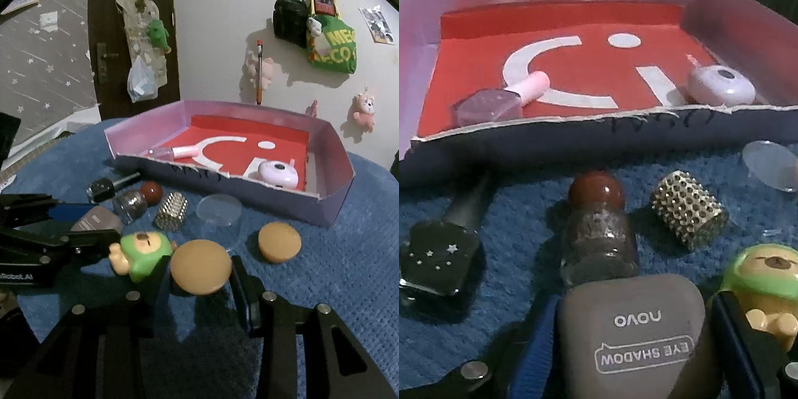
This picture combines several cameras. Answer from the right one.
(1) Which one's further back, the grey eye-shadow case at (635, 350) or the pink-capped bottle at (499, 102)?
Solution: pink-capped bottle
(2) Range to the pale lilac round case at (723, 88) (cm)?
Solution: 24.2
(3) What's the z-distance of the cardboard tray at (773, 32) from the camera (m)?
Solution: 0.284
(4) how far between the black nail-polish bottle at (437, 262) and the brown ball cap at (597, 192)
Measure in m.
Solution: 0.072
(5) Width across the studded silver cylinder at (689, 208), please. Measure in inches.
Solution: 1.0
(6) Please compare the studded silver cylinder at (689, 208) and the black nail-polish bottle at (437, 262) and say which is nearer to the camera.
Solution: black nail-polish bottle
